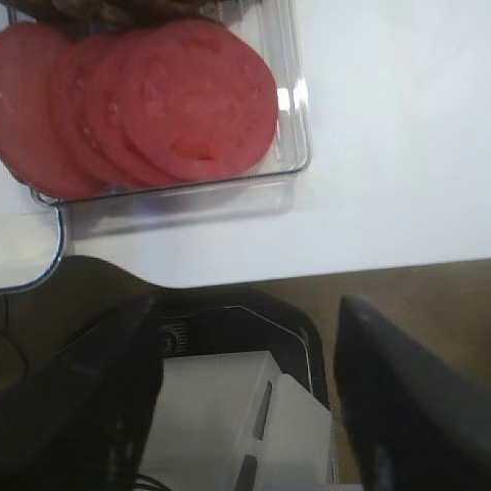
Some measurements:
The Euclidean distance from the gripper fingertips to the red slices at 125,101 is 0.16 m.
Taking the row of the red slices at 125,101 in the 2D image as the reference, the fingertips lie below it.
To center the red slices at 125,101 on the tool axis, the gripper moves 0.06 m to the left and 0.04 m up.
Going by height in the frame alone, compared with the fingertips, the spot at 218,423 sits lower.
